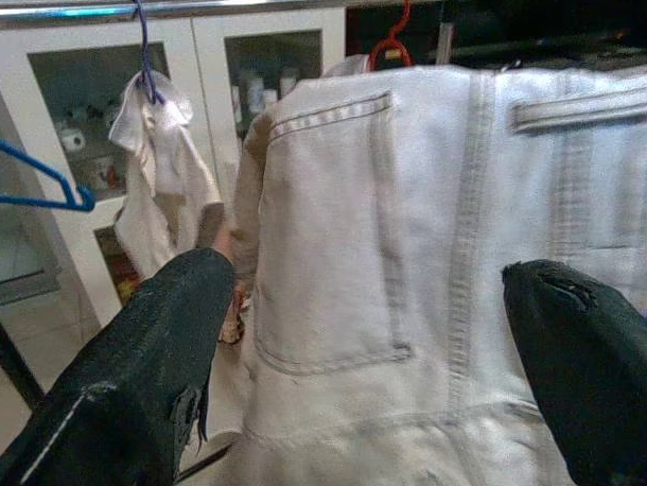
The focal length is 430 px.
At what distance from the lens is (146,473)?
2.63 inches

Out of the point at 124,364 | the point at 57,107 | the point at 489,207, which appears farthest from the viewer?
the point at 57,107

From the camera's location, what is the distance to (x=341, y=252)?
261mm

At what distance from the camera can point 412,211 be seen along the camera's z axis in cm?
24.8

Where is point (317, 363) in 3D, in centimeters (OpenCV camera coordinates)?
(-0.4, 8.0, 28.4)

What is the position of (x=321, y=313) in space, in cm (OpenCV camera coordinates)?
(-0.1, 4.6, 27.3)

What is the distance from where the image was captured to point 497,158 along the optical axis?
0.782 feet

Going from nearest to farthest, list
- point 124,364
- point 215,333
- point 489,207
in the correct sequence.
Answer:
1. point 124,364
2. point 215,333
3. point 489,207

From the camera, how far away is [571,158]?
0.779ft

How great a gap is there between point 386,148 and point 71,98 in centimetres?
87.1

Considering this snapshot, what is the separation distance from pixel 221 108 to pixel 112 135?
0.447 metres

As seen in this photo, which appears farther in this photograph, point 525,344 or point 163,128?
point 163,128

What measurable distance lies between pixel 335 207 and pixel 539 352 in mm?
180

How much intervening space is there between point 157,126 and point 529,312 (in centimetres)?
57.0

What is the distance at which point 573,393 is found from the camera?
0.076 meters

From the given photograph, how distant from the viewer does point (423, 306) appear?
0.270 meters

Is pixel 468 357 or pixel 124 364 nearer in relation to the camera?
pixel 124 364

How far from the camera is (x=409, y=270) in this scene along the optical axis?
0.260m

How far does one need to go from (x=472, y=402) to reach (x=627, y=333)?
242 millimetres

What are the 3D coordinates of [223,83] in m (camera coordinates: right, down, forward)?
(-0.224, -0.356, 0.957)

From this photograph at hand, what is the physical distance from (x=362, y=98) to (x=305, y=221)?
79 millimetres

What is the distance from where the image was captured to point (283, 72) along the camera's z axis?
3.642 ft

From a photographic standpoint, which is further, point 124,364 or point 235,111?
point 235,111
